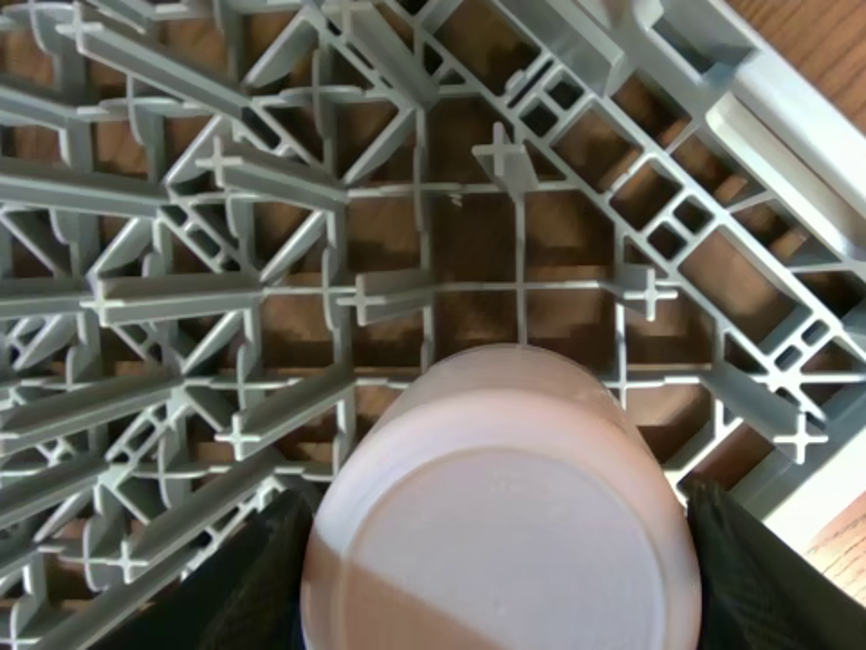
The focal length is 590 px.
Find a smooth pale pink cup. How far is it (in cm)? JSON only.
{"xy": [502, 540], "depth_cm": 7.7}
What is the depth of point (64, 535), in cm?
26.5
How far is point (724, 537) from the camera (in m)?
0.084
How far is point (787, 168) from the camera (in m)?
0.170
